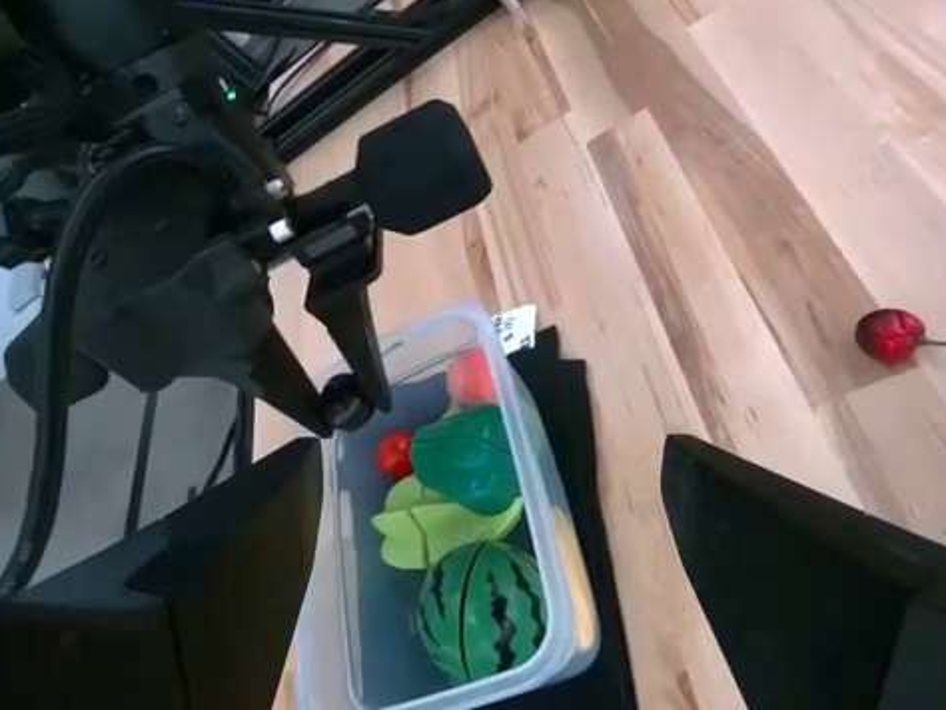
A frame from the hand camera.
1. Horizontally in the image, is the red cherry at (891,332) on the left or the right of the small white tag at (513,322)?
right
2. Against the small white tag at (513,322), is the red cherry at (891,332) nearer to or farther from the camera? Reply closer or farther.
closer
